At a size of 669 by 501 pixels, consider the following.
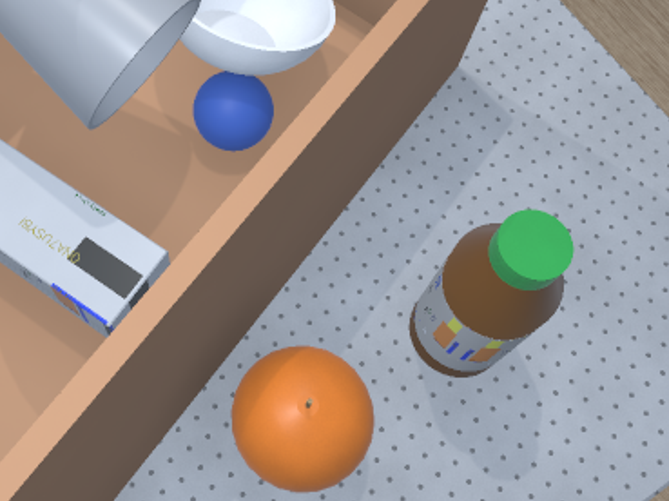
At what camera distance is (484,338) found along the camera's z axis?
0.40 m

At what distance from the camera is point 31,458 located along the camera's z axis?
0.860 ft

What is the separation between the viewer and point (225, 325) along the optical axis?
0.39 m

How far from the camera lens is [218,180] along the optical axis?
484 mm

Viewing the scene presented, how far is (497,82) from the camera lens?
0.53 m

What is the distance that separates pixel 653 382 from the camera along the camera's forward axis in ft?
1.56

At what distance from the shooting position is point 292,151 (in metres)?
0.31

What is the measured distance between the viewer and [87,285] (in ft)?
1.36

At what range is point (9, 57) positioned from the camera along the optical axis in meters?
0.50
